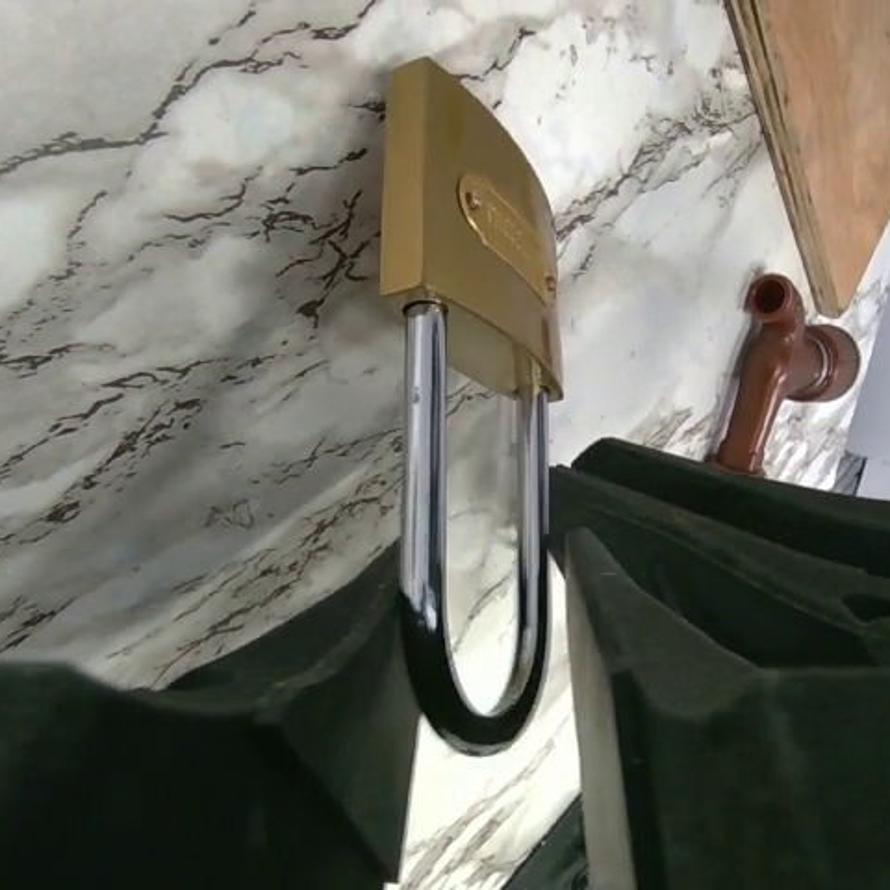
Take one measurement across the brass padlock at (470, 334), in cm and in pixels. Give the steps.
Physical span ≈ 12.0 cm
Edges: (459, 82), (490, 751)
Apparent span = √((490 - 459)² + (751 - 82)²) = 670 px
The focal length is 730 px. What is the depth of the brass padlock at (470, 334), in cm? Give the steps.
Depth = focal length × physical span / apparent span = 730 × 12.0 / 670 = 13.1 cm
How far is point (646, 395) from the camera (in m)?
0.27
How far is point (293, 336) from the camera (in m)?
0.14
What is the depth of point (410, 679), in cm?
10.9
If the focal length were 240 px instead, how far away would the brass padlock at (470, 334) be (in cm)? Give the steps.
Depth = focal length × physical span / apparent span = 240 × 12.0 / 670 = 4.3 cm
